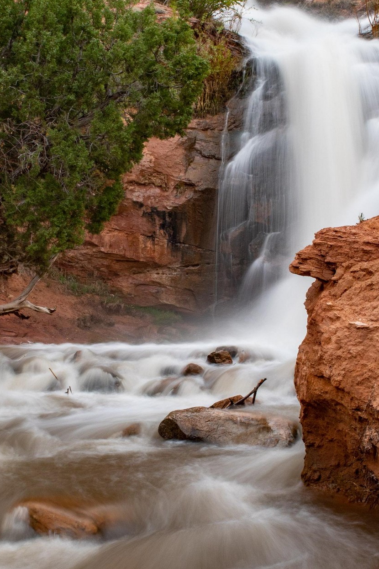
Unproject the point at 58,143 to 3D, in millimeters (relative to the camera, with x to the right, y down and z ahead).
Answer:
(-1754, -1892, 7466)

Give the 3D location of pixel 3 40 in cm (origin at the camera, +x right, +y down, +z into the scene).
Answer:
(-254, -333, 763)

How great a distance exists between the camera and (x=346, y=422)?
4.26 meters

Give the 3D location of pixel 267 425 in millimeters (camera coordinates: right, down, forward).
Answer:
(863, 1550, 6079)

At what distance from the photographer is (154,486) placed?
16.2 ft

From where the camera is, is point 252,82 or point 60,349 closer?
point 60,349

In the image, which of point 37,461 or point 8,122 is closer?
point 37,461

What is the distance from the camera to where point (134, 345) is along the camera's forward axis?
13.2 meters

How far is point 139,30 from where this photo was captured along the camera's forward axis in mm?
8718

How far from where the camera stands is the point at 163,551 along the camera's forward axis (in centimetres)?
390

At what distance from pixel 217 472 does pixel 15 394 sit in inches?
186

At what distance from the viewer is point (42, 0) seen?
23.9ft

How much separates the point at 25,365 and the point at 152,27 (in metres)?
6.00

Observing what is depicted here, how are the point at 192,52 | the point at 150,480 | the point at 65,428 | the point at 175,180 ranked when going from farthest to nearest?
the point at 175,180 → the point at 192,52 → the point at 65,428 → the point at 150,480

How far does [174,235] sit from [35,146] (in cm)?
802

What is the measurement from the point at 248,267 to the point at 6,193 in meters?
9.05

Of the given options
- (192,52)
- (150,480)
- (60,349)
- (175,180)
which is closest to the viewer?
(150,480)

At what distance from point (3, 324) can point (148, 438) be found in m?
7.51

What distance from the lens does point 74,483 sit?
492 cm

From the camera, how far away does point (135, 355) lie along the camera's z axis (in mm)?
11201

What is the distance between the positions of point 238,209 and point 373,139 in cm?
422

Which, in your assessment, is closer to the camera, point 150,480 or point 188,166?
point 150,480

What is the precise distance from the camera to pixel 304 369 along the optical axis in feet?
15.3
